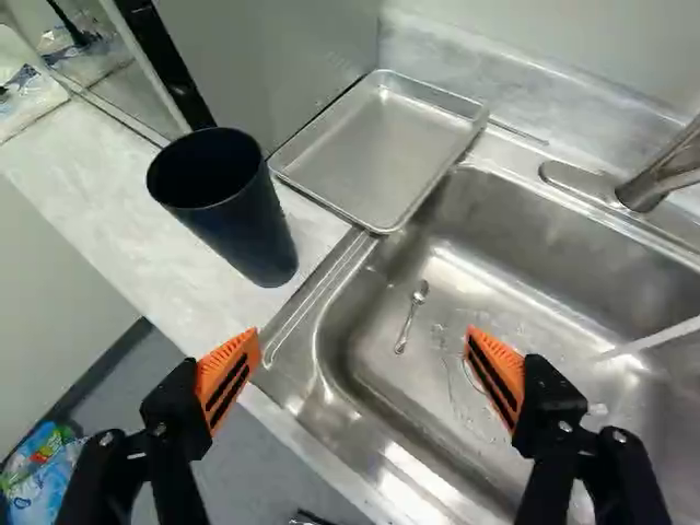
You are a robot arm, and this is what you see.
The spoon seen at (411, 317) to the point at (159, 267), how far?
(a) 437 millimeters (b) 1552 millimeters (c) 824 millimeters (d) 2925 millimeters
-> (a)
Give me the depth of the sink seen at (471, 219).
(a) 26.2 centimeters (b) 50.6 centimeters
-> (b)
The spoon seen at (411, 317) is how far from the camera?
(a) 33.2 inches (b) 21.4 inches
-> (b)
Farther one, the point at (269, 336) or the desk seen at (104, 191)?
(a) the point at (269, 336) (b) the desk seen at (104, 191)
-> (b)
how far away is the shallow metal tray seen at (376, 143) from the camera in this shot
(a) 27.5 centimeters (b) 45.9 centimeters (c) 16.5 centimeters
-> (b)
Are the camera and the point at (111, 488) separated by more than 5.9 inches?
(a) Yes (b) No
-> (b)
